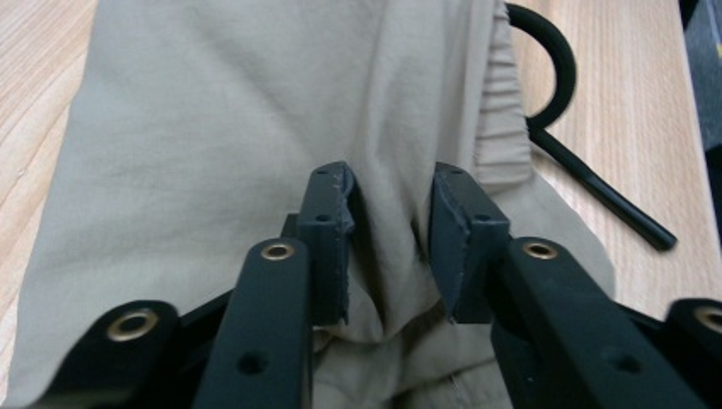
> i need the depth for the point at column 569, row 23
166 millimeters.
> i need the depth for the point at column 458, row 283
83 millimeters.
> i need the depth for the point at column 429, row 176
106 millimeters.
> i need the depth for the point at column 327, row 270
78 millimeters.
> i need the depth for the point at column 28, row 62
167 millimeters.
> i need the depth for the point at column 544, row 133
122 millimeters.
